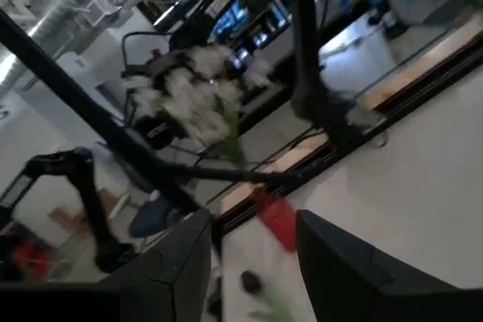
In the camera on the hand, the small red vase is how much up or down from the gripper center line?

Down by 204 mm

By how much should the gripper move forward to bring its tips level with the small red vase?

349 mm

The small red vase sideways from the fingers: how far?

Right by 78 mm

